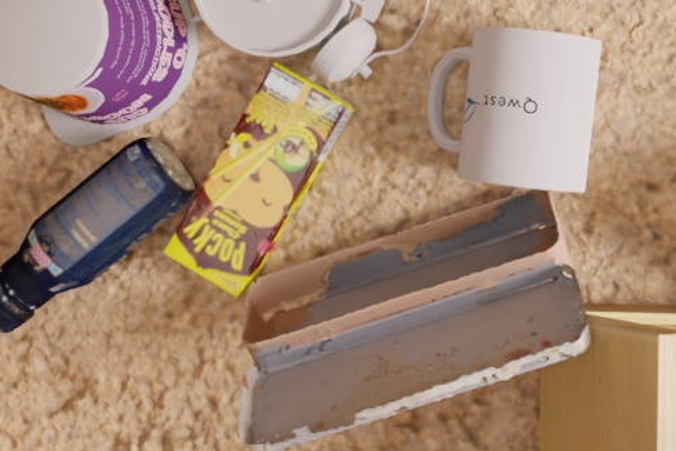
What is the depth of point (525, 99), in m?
0.781
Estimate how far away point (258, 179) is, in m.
0.839
